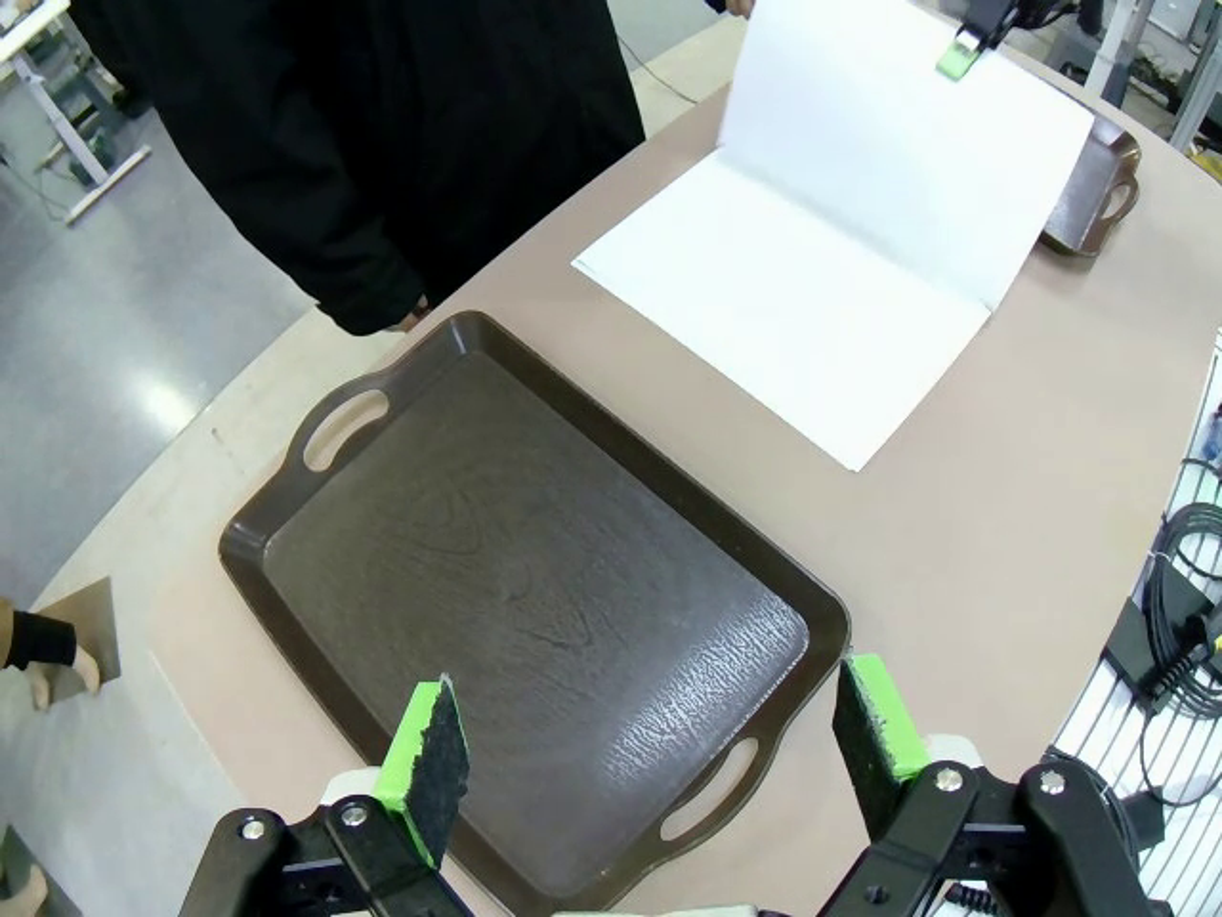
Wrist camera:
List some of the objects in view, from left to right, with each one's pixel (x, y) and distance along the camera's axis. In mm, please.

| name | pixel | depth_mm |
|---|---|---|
| brown serving tray | [629, 660] | 439 |
| brown serving tray | [1102, 188] | 578 |

